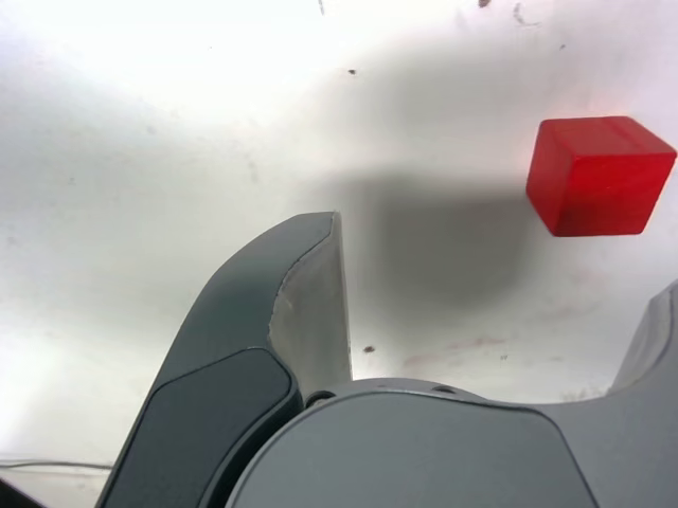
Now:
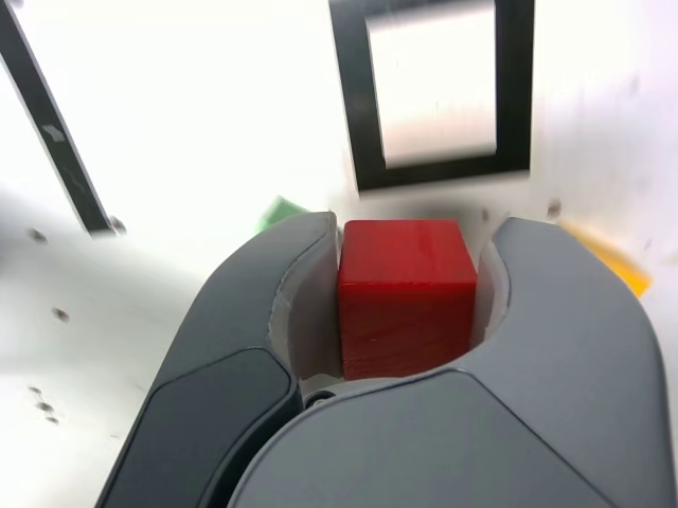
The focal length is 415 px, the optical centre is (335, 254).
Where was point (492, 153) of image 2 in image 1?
out of view
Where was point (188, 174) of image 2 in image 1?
out of view
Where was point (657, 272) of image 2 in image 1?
out of view
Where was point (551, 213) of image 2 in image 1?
out of view
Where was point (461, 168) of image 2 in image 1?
out of view
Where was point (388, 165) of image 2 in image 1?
out of view
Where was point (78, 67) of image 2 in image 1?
out of view
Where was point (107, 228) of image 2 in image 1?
out of view
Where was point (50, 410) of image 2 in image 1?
out of view
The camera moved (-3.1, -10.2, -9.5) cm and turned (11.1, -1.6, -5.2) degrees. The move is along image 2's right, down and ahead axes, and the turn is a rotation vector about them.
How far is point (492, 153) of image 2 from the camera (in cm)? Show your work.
Match in image 1: out of view, so can't triangulate
Depth ≈ 22.9 cm
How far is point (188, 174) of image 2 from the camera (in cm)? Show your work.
Match in image 1: out of view, so can't triangulate
Depth ≈ 25.5 cm
